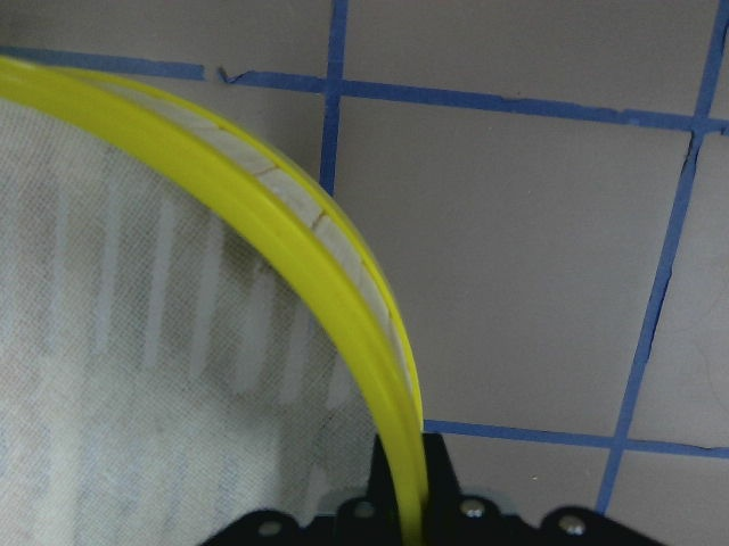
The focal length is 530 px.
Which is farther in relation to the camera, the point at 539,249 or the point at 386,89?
the point at 539,249

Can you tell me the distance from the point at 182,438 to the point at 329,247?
114 millimetres

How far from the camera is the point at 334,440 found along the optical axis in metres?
0.175

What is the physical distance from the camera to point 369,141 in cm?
35.0

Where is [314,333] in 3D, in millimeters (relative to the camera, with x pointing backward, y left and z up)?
(-168, 18, -21)

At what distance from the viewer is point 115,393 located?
0.638 ft

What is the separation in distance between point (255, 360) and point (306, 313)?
0.096 feet

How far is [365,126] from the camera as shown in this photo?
347 millimetres

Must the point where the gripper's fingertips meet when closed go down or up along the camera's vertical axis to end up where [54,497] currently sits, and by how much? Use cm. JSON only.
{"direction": "down", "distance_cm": 2.8}

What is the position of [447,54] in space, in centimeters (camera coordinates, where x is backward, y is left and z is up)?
(-33.4, -4.8, 13.7)

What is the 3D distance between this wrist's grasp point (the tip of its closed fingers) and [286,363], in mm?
51

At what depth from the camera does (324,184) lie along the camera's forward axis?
1.174 ft

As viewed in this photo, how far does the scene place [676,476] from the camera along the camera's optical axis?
41.3 cm

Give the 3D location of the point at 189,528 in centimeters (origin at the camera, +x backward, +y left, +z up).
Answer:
(-20.0, 6.9, -9.9)

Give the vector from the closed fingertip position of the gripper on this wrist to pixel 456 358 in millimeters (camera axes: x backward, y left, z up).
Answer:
(-231, -52, -6)

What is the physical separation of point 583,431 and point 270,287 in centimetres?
33.0

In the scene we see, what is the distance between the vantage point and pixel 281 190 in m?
0.129

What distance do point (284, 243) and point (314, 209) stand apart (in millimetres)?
29

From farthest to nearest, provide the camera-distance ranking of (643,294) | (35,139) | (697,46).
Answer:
(643,294) → (697,46) → (35,139)

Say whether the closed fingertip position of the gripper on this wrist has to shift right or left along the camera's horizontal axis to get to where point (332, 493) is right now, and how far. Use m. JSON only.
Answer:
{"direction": "left", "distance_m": 0.024}

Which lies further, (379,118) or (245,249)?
(379,118)

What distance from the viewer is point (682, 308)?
1.231ft

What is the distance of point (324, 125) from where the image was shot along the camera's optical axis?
1.140ft

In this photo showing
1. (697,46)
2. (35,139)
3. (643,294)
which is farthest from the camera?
(643,294)

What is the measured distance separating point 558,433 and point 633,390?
0.065 metres

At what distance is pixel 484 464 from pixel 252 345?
0.977 ft

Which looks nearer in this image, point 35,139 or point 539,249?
point 35,139
